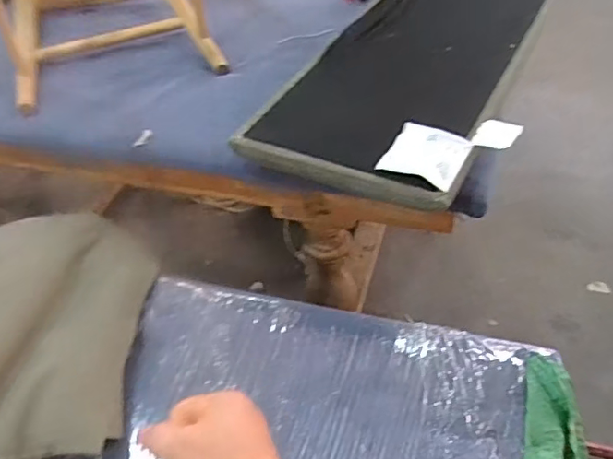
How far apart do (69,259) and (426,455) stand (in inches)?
27.91

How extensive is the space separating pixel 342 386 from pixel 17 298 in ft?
1.851

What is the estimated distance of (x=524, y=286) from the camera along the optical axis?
1.652 metres

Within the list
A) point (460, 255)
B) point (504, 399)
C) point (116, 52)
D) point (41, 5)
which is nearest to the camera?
point (504, 399)

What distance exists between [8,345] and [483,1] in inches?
56.10

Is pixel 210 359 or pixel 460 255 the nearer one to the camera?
pixel 210 359

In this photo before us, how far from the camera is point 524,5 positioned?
1.500 m

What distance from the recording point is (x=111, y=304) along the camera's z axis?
947mm

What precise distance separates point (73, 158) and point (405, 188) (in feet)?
2.391

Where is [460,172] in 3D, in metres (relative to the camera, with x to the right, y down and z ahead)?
(0.245, -0.088, 0.860)

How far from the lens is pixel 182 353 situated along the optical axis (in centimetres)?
90.5

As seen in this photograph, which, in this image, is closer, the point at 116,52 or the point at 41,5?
the point at 116,52

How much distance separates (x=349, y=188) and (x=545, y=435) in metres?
0.494

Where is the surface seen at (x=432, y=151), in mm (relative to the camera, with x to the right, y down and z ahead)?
(213, -128, 914)

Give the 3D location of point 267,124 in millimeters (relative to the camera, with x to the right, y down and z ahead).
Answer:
(-68, -189, 1032)

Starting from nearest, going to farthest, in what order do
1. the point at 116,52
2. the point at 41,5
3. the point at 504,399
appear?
the point at 504,399
the point at 116,52
the point at 41,5

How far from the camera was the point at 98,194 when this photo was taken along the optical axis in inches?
82.46

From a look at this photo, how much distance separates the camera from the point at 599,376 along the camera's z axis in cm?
148.3

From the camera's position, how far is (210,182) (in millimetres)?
1139

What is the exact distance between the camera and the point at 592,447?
128.2 centimetres

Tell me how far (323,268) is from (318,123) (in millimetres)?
426

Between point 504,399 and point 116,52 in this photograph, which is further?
point 116,52

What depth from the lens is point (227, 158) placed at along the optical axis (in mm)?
1094
